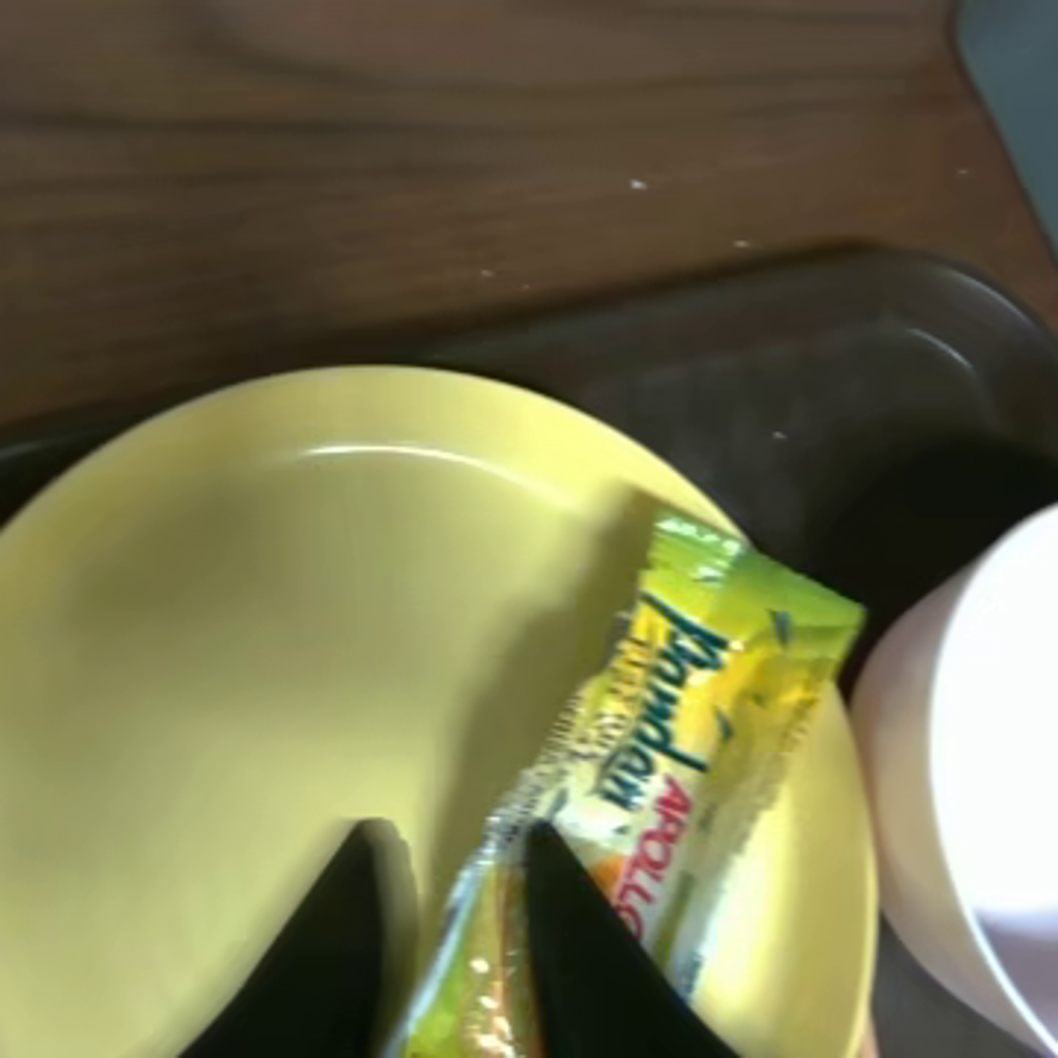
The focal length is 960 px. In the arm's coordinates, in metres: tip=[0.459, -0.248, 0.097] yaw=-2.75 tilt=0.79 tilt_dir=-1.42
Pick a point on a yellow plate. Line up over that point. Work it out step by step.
Yellow plate: pixel (263, 645)
Going straight down, the gripper lands at: (316, 849)
Offset right in the image ~ -0.014 m
Offset up in the image ~ 0.040 m
Image right, in the arm's axes = (cos(yaw), sin(yaw)) = (cos(-2.75), sin(-2.75)) = (-0.924, -0.382)
Image up, in the arm's axes = (-sin(yaw), cos(yaw)) = (0.382, -0.924)
Move = offset right * image right + offset up * image up = -0.014 * (-0.924, -0.382) + 0.040 * (0.382, -0.924) = (0.028, -0.032) m
Goal = tip + move = (0.459, -0.248) + (0.028, -0.032) = (0.487, -0.280) m
Distance to move = sqrt(0.028**2 + (-0.032)**2) = 0.043 m
Lined up before the move (within 0.02 m)? 0.043 >= 0.02, so no
